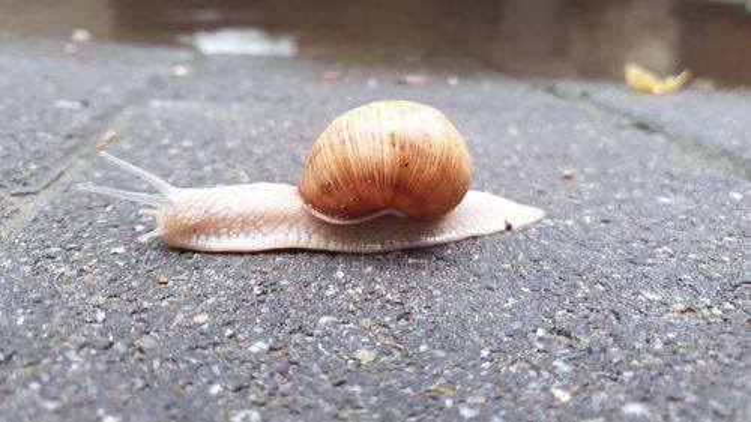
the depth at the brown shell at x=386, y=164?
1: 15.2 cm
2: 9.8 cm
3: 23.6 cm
3
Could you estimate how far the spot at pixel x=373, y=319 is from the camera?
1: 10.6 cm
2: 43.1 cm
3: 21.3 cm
3
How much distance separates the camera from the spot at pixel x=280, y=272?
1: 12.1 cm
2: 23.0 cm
2
